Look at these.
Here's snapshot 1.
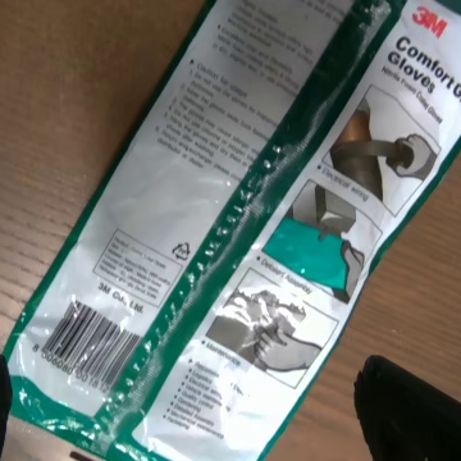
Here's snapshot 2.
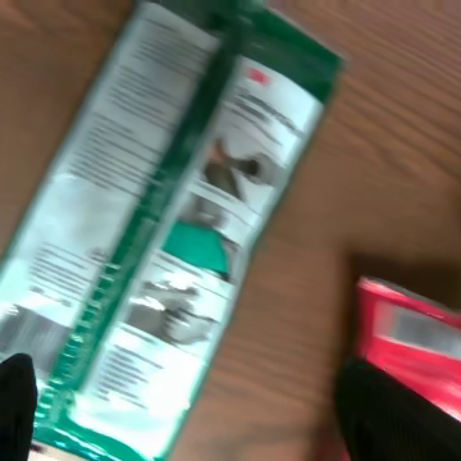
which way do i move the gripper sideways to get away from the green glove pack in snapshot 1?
left

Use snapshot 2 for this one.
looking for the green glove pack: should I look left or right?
left

